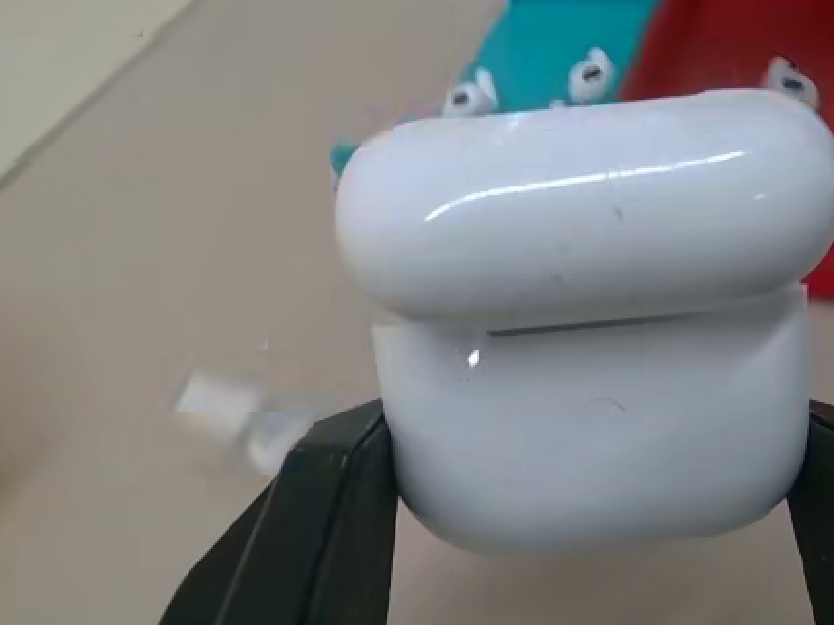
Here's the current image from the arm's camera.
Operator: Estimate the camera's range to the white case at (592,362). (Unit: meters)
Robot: Its depth is about 0.080 m.
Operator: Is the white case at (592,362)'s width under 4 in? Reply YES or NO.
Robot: YES
